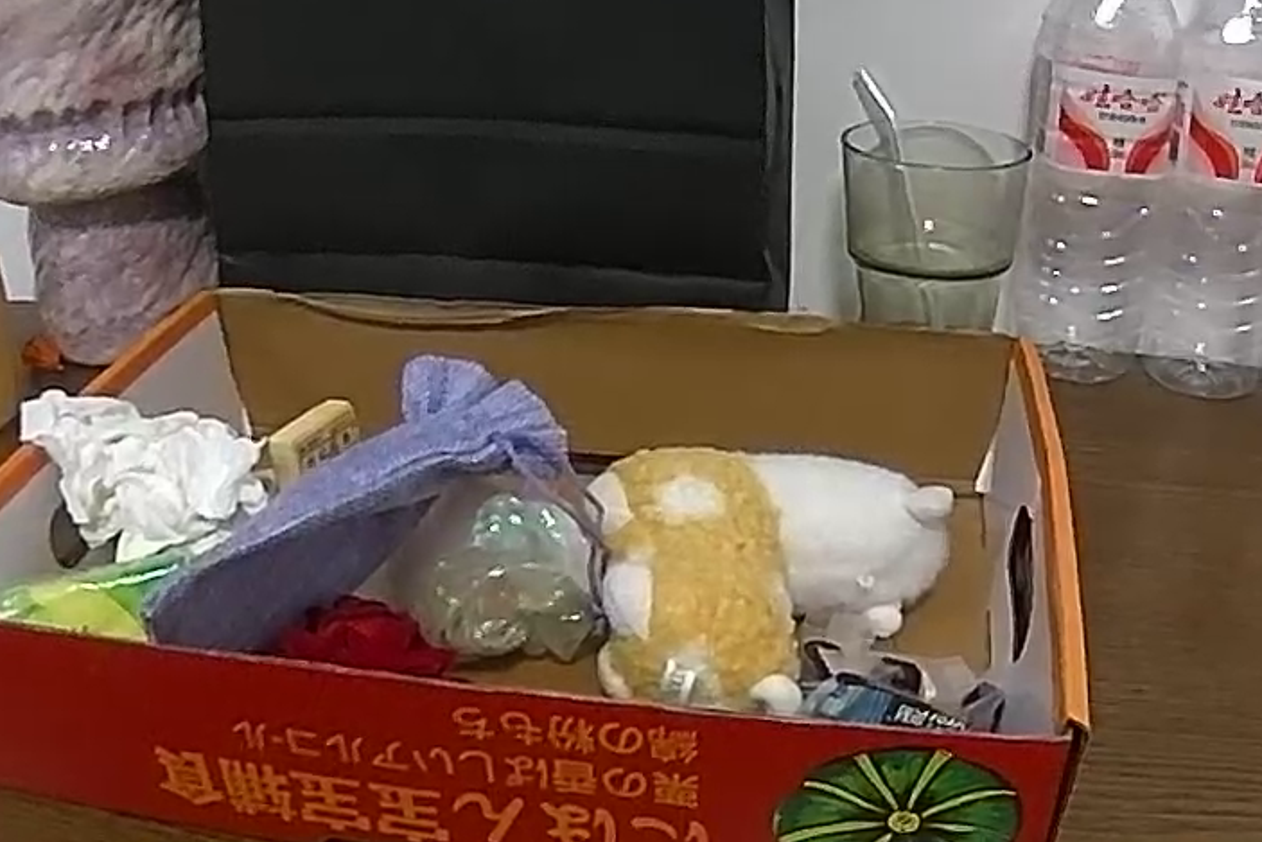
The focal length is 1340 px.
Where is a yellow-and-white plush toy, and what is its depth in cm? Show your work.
Location: (702, 622)
Edges: (602, 588), (785, 578)
Apparent span = √((785 - 602)² + (588 - 578)²) = 183 px
Real span ≈ 5.4 cm
Depth = focal length × real span / apparent span = 1340 × 5.4 / 183 = 39.5 cm
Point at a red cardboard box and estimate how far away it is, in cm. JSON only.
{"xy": [501, 767], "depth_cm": 32.4}
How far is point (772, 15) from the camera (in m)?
0.501
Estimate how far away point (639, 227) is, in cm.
54.4
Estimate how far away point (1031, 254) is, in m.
0.587
